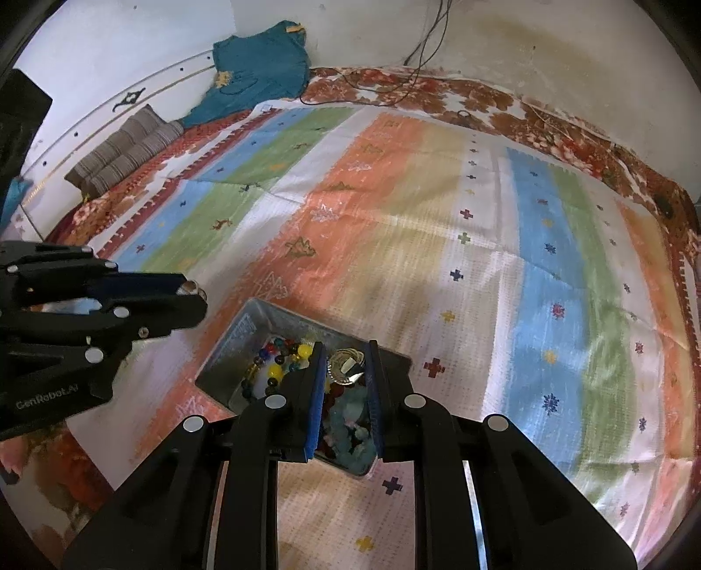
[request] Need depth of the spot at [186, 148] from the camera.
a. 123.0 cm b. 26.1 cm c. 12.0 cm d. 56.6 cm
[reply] d. 56.6 cm
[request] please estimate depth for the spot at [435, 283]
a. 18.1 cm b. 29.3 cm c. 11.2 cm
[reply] b. 29.3 cm
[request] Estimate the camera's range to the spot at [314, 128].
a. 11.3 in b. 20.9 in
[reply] b. 20.9 in
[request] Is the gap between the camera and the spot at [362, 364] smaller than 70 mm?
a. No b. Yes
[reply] a. No
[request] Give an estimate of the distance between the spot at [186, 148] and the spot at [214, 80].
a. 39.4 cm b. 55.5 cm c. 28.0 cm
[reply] b. 55.5 cm
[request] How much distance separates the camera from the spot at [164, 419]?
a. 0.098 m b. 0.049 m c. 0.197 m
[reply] c. 0.197 m
